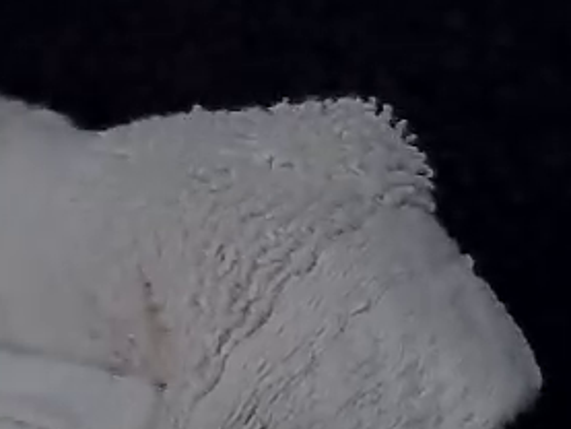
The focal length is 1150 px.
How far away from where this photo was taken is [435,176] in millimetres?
159

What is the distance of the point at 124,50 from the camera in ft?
0.593

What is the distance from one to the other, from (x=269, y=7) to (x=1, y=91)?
47 mm

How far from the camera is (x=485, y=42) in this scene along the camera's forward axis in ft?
0.536

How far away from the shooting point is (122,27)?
7.18 inches

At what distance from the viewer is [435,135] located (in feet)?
0.528

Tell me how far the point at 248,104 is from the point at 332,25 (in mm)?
18

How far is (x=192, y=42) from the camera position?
0.178 meters

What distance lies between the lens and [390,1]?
0.170 m

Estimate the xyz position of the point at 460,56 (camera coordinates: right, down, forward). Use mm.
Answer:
(26, -24, 164)

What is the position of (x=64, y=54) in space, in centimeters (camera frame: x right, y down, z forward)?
(-3.6, -2.7, 18.4)

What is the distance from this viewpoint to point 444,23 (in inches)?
6.55

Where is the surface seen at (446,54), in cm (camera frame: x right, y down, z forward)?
(2.4, -2.4, 16.5)

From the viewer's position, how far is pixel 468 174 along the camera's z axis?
0.158 m
